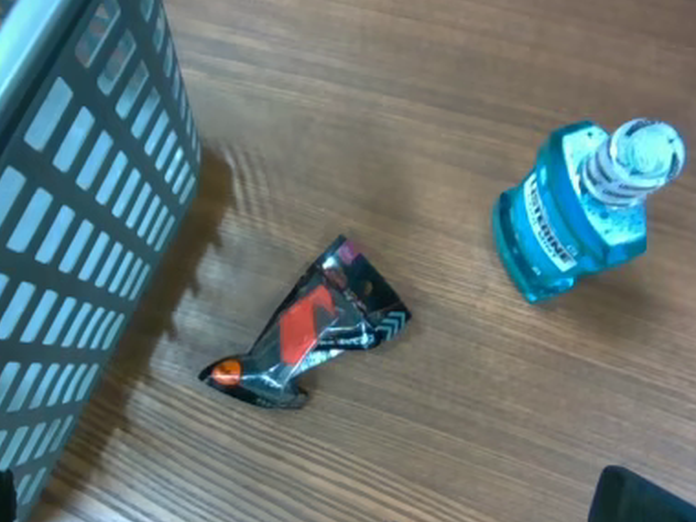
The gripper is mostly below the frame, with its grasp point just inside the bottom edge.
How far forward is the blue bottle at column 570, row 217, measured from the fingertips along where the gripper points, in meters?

about 0.218 m

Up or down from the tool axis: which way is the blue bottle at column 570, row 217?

down

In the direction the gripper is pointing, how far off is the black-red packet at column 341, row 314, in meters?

about 0.287 m

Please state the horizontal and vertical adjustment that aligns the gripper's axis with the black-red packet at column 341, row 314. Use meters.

right 0.031 m, down 0.121 m

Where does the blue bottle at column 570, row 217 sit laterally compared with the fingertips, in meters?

right 0.140 m

